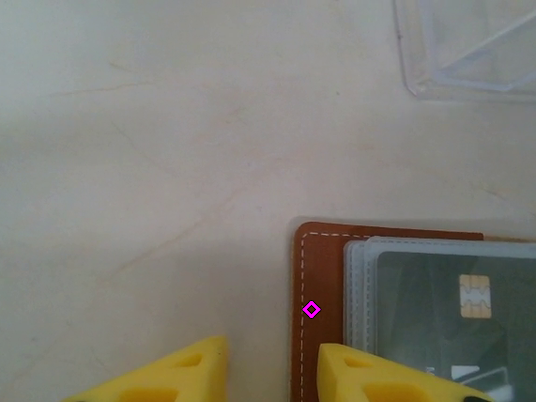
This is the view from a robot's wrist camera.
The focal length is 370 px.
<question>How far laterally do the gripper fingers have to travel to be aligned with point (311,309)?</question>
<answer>right by 0.9 centimetres</answer>
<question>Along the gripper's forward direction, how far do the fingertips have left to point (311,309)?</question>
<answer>1.0 centimetres</answer>
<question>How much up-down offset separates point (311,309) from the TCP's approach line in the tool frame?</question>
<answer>up by 0.9 centimetres</answer>
